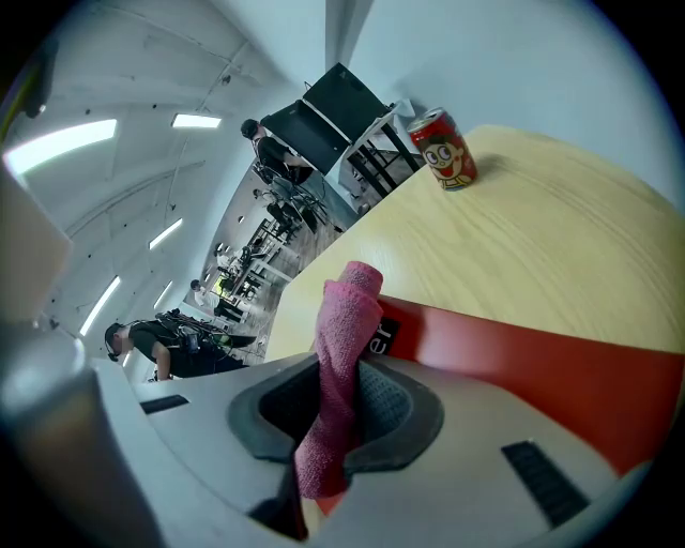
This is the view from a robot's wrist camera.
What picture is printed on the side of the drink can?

It shows a cartoon face with big round eyes.

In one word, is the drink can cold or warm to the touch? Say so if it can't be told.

Unknown

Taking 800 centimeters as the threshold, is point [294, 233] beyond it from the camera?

Nope.

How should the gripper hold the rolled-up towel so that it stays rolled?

Firmly around its middle

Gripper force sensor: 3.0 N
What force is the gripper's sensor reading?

3.0 N

